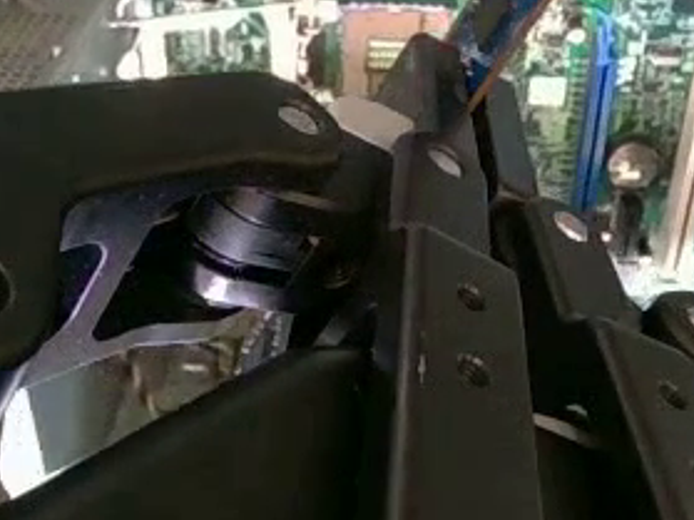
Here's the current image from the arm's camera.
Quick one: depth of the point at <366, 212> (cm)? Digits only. 11.4
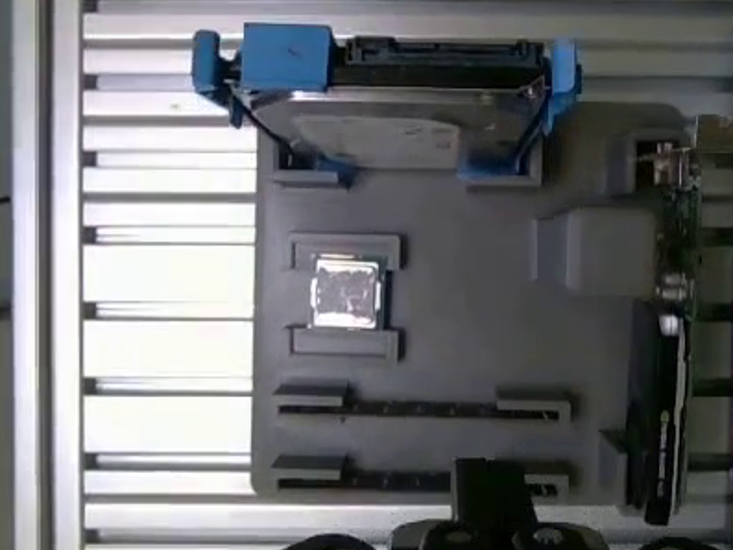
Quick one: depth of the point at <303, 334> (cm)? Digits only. 36.5
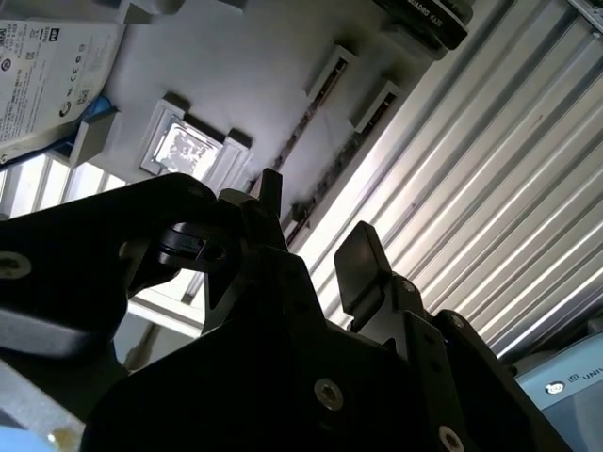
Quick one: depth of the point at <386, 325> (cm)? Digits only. 10.4
